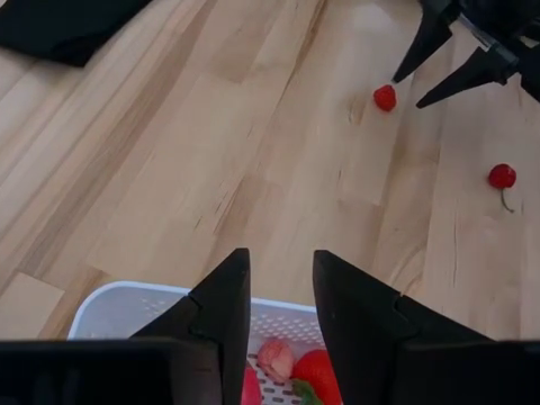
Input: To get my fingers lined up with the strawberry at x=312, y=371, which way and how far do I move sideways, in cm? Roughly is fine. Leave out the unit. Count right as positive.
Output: 3
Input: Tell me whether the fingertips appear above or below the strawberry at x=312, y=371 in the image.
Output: Above.
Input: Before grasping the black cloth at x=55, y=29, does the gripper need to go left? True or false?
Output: True.
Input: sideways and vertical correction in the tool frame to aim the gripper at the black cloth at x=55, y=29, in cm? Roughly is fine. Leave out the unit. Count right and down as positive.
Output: [-22, -10]
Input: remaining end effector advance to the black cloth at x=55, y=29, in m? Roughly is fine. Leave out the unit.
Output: 0.33
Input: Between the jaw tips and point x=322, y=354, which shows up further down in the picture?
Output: Point x=322, y=354.
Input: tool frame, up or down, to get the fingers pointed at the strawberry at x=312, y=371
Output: down
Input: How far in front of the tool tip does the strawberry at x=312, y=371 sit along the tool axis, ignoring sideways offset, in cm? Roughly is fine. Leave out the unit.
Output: 10
